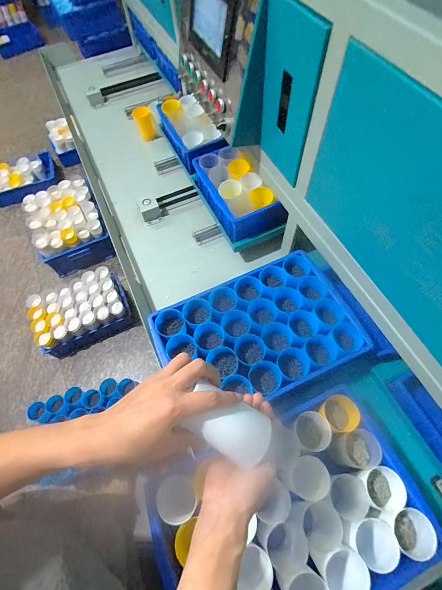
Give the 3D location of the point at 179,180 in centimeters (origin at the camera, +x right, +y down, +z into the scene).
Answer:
(-14.8, -40.4, 105.4)

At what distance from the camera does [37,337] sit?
1193mm

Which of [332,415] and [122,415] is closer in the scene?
[122,415]

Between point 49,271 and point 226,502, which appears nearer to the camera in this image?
point 226,502

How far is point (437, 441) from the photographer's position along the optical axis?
1.946 feet

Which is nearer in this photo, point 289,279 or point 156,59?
point 289,279

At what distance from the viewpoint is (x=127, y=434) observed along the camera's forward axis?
0.926 feet

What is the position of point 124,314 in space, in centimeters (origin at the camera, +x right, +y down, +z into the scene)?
(-41.0, 8.5, 126.8)

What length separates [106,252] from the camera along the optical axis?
1.457 m

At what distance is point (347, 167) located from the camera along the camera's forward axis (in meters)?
0.559

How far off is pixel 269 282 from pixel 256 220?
187mm

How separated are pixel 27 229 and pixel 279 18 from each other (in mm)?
1550

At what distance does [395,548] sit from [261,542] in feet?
0.667

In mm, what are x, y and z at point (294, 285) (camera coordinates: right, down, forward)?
(167, -23, 683)

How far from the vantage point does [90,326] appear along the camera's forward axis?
1228mm

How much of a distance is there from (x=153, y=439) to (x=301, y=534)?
35.5 centimetres

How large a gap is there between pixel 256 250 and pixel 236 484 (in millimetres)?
652

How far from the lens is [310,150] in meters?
0.560

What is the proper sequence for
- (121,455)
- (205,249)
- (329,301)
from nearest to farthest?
(121,455) < (329,301) < (205,249)

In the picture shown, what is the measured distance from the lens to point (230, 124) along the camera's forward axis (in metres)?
0.661

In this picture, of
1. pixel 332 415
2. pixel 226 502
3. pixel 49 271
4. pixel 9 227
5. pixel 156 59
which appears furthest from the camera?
pixel 9 227

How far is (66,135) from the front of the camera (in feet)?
5.310

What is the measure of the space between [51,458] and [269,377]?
16.57 inches
